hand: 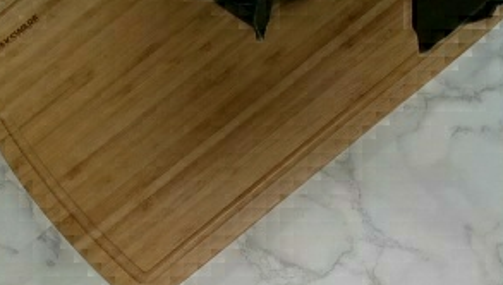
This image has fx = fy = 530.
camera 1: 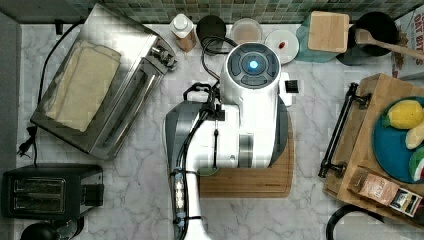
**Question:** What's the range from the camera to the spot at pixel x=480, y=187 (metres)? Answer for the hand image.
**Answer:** 0.436

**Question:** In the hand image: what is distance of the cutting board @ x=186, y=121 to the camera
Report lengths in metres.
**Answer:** 0.436

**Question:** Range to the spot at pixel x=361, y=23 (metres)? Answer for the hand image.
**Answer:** 0.437

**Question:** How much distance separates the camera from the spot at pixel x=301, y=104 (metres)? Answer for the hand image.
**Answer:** 0.434

